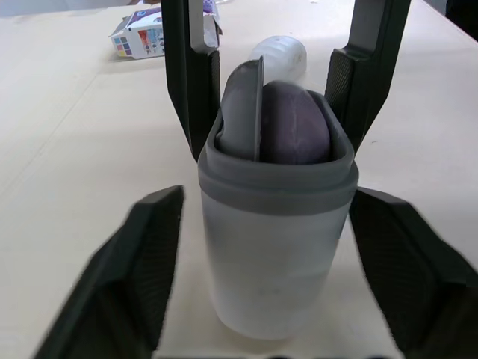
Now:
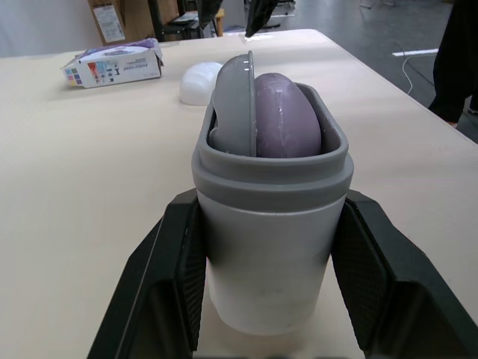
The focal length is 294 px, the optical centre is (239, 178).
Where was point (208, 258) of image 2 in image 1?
on the gripper
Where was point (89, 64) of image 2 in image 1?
[139, 32]
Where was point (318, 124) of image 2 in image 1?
on the gripper
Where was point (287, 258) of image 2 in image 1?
moved
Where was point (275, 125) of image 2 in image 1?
moved
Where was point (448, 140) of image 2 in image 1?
out of view
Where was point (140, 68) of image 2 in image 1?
hidden
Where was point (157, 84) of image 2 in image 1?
hidden
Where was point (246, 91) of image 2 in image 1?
moved
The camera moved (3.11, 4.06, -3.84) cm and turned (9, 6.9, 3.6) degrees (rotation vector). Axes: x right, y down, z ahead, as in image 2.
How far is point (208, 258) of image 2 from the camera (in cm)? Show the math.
In image 1: it moves with the camera, so can't triangulate
Depth by eye ≈ 9.0 cm
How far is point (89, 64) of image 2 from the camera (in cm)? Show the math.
In image 1: (139, 32)
Lens distortion: small
Corrected for the turn = (139, 32) rotated by (-9, -6.9, -3.6) degrees = (98, 88)
Parallax in y = 88 - 64 = 24 px
Pixels from centre = 88 - 178 = -90 px
Depth = (focal length * move down - pixels from centre * move ahead) / parallax = (294 * 4.06 - (-90) * (-3.84)) / 24 = (1193.64 - 345.6) / 24 = 848.04 / 24 = 35.3 cm
